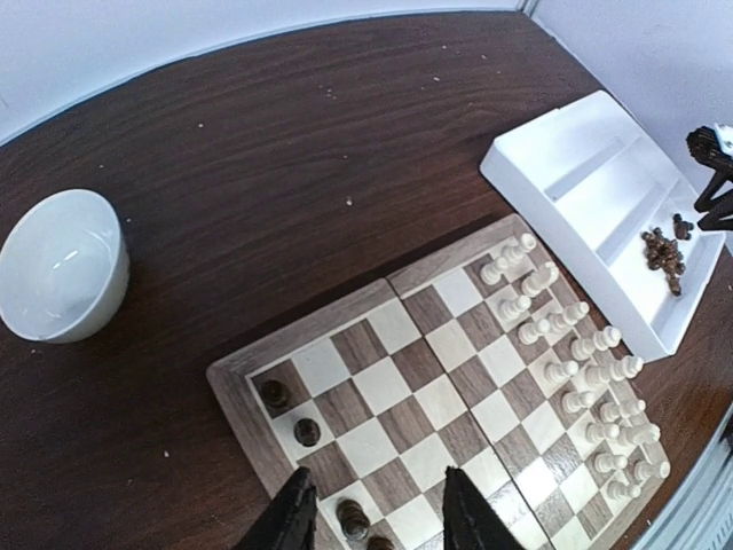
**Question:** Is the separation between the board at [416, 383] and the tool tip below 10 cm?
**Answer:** nope

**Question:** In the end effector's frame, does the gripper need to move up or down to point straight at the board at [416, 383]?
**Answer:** down

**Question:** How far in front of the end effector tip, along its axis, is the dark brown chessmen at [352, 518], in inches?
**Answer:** 2.7 in

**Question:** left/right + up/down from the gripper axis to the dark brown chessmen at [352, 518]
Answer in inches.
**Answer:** 0.7 in left, 5.2 in down

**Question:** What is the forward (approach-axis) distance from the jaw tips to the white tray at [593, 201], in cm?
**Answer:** 33.0 cm

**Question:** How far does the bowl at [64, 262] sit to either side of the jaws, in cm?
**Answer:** 25.8 cm left

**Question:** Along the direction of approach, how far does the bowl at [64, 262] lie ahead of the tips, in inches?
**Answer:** 6.5 in

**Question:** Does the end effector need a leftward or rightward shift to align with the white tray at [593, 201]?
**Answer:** right

